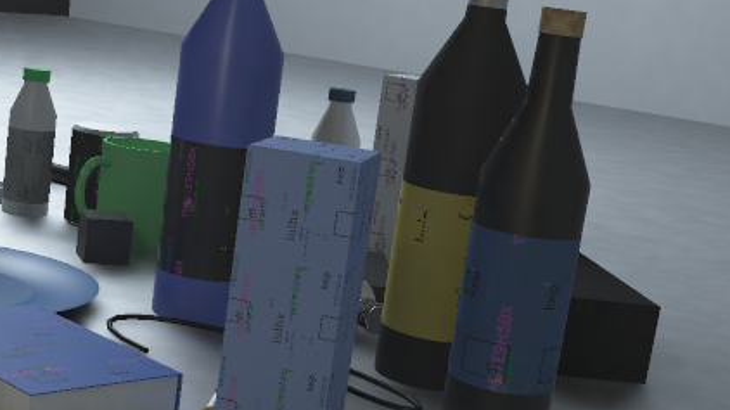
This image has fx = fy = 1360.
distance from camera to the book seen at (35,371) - 0.867 m
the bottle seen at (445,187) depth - 1.040 m
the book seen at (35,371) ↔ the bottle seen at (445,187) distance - 0.346 m
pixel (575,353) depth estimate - 1.161 m
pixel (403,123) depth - 1.488 m
